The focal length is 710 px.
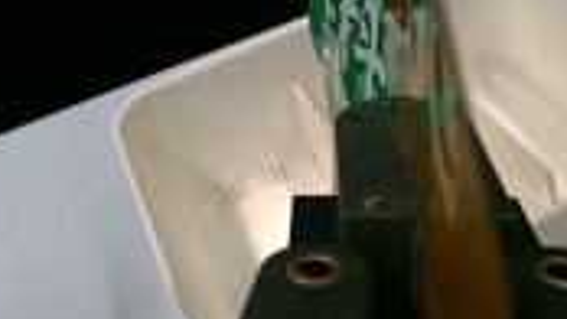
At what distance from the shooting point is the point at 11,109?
3.725ft

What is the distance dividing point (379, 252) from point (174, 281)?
0.215 meters

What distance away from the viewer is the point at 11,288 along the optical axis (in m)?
0.410

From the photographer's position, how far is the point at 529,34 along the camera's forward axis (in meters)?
0.391

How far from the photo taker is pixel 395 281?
0.261 ft

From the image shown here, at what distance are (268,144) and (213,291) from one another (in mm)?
90

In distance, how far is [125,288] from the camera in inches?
15.50

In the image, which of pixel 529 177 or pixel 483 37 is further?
pixel 483 37

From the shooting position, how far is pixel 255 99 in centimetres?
38.1

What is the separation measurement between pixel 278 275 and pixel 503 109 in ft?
1.220

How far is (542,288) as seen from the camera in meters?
0.067

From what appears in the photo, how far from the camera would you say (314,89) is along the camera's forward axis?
1.273 ft

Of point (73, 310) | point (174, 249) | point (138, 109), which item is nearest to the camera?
point (174, 249)

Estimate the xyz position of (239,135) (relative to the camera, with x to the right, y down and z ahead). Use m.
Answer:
(-0.023, -0.014, 0.393)

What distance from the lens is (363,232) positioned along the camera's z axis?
78 millimetres

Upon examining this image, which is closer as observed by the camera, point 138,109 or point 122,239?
point 138,109

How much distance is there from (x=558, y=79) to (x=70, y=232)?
0.294 metres

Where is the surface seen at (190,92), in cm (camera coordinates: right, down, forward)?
(-4.7, -3.4, 36.3)

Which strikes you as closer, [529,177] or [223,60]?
[529,177]

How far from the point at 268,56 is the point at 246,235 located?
0.101 metres

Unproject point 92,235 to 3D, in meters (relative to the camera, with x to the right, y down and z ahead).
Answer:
(-0.110, 0.044, 0.423)

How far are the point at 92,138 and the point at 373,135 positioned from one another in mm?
408

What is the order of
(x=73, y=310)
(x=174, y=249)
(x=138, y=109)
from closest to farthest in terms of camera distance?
(x=174, y=249)
(x=138, y=109)
(x=73, y=310)
